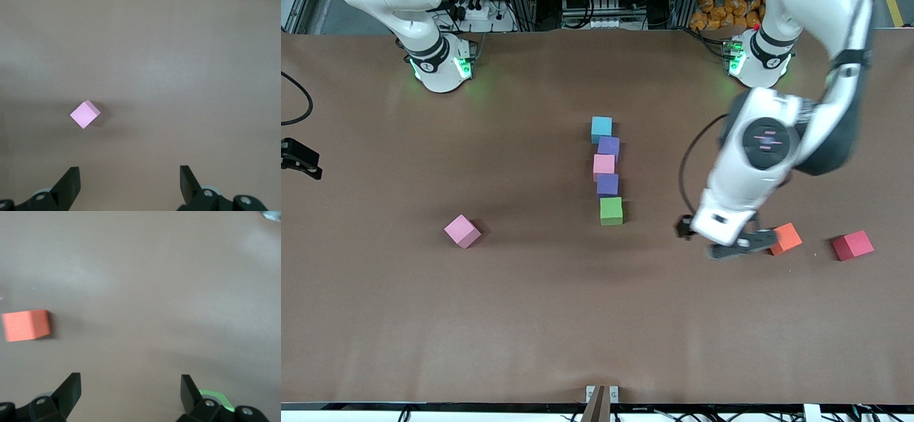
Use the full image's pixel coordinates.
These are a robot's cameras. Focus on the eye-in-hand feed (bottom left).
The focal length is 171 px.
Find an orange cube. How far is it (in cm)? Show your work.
Position in the image: (26, 325)
Endpoints: (25, 310), (28, 339)
Size in the image = sqrt((28 - 25)^2 + (339 - 310)^2) = 29 px
Real size ≈ 6.2 cm
Distance = focal length * real size / size in the image = 171 * 6.2 / 29 = 36.6 cm
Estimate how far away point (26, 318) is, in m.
0.358
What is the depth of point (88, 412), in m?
0.440
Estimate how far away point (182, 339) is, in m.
0.417
